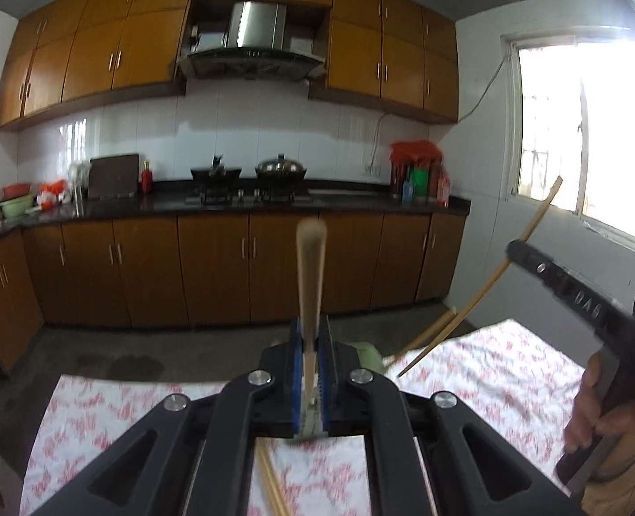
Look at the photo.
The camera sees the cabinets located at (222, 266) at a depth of 143 centimeters.
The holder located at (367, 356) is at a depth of 36 centimeters.
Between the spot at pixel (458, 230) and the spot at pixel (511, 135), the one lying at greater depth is the spot at pixel (458, 230).
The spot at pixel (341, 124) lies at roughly 193 centimeters from the camera.
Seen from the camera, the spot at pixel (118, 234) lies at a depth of 118 centimeters.
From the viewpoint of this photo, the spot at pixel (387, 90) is 156 centimeters away.
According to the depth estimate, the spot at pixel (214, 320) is 154 centimeters from the camera.
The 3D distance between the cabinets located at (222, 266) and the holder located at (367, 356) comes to 123 centimeters.
